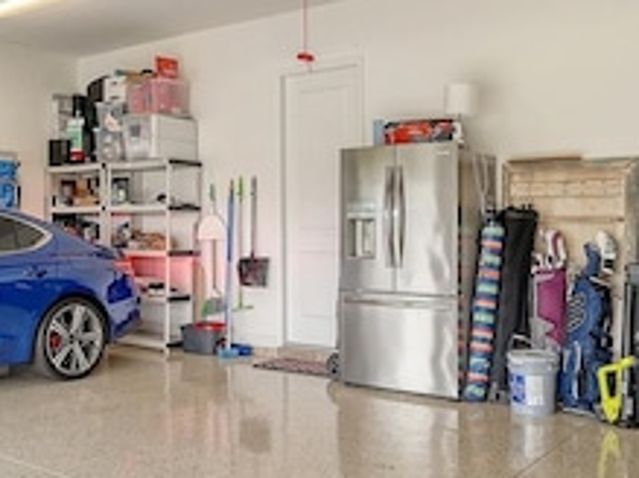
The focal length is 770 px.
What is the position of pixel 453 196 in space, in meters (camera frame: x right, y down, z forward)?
(0.84, -0.27, 5.10)

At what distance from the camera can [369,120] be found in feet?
20.0

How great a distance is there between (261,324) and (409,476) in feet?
11.2

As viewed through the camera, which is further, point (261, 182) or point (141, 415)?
point (261, 182)

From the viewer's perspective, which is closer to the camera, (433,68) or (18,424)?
(18,424)

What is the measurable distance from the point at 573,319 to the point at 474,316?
592 millimetres

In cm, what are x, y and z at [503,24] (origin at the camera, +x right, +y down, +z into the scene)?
(123, -147, 552)

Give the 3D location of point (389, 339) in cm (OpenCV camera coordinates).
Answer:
(45, 69, 530)

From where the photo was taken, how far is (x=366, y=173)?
5.42 m

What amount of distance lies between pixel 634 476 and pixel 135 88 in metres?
5.13

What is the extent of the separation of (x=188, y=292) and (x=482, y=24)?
3382 mm

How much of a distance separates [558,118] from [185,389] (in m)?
3.08

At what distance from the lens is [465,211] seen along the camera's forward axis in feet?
17.1

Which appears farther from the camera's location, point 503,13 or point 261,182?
point 261,182

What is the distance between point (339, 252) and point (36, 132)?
3551 millimetres

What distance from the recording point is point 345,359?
5.43 m

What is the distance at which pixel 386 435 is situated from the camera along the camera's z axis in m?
4.12

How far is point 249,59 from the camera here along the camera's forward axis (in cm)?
670

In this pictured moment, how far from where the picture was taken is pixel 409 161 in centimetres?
524

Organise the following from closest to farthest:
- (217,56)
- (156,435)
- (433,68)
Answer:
1. (156,435)
2. (433,68)
3. (217,56)

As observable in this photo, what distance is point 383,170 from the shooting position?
5.33 meters

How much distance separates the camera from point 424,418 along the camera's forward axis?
4555 mm

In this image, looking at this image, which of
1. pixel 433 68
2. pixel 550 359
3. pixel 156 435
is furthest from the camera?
pixel 433 68
